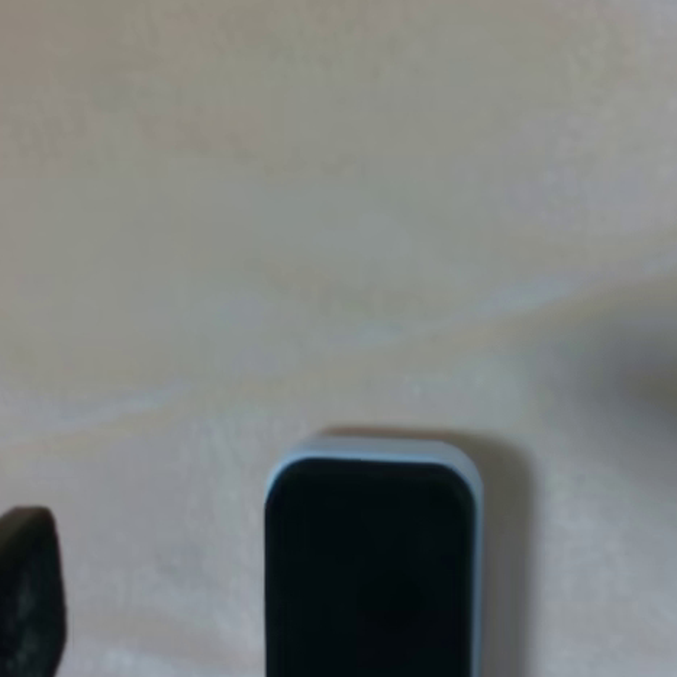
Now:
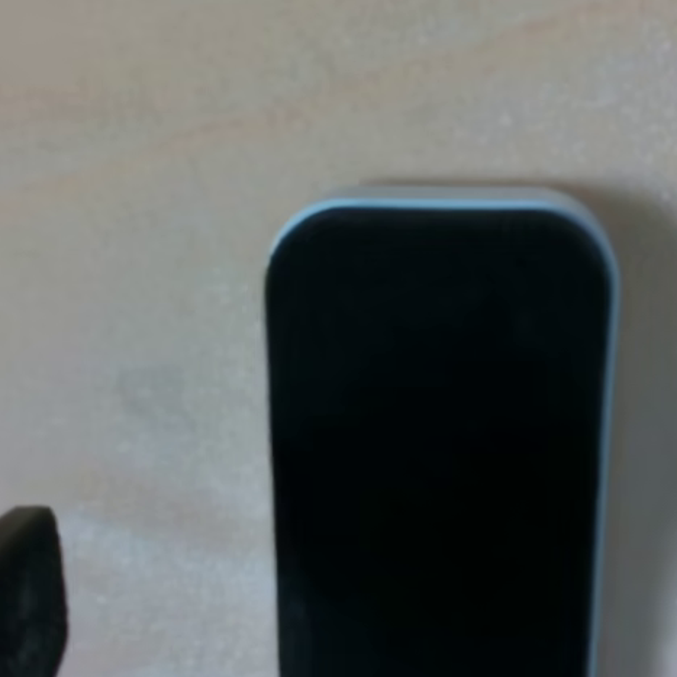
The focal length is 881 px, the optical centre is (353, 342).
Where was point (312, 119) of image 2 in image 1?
[294, 387]
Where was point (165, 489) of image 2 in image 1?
[187, 628]
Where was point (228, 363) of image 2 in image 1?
[234, 542]
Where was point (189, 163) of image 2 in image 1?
[212, 411]
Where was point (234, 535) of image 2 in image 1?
[234, 661]
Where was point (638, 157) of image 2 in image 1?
[501, 418]
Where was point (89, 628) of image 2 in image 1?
out of view
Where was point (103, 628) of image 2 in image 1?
out of view
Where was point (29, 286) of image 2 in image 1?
[99, 487]
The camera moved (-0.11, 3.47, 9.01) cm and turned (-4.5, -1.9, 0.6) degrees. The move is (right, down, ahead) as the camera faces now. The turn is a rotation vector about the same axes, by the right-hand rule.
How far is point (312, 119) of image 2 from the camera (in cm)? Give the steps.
Match in image 1: (294, 387)
Lens distortion: small
Without the rotation = (294, 387) rotated by (4.5, 1.9, -0.6) degrees = (323, 318)
Disparity in y = 318 − 119 = 199 px
Pixels from centre = 318 − 342 = -24 px
Depth = (focal length × move down − pixels from centre × move ahead) ÷ disparity = (881 × 3.47 − (-24) × 9.01) ÷ 199 = (3057.07 − (-216.24)) ÷ 199 = 3273.31 ÷ 199 = 16.4 cm
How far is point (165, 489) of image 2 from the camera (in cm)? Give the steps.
Match in image 1: (187, 628)
Lens distortion: small
Without the rotation = (187, 628) rotated by (4.5, 1.9, -0.6) degrees = (223, 553)
Disparity in y = 553 − 489 = 64 px
Pixels from centre = 553 − 342 = 211 px
Depth = (focal length × move down − pixels from centre × move ahead) ÷ disparity = (881 × 3.47 − 211 × 9.01) ÷ 64 = (3057.07 − 1901.11) ÷ 64 = 1155.96 ÷ 64 = 18.1 cm
